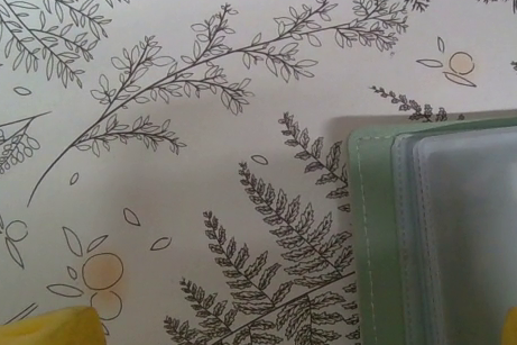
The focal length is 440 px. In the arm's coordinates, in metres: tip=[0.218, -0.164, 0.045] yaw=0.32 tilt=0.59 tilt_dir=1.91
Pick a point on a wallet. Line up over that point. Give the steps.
Wallet: at (483, 218)
Where the gripper would land: (319, 298)
Offset right in the image ≈ 0.044 m
Offset up in the image ≈ 0.022 m
Image right, in the arm's axes = (cos(yaw), sin(yaw)) = (cos(0.32), sin(0.32)) = (0.949, 0.315)
Image up, in the arm's axes = (-sin(yaw), cos(yaw)) = (-0.315, 0.949)
Move = offset right × image right + offset up × image up = 0.044 × (0.949, 0.315) + 0.022 × (-0.315, 0.949) = (0.035, 0.035) m
New position = tip + move = (0.218, -0.164) + (0.035, 0.035) = (0.253, -0.129) m
Distance to move = √(0.035² + 0.035²) = 0.049 m
Lined up before the move (within 0.02 m)? 0.049 ≥ 0.02, so no
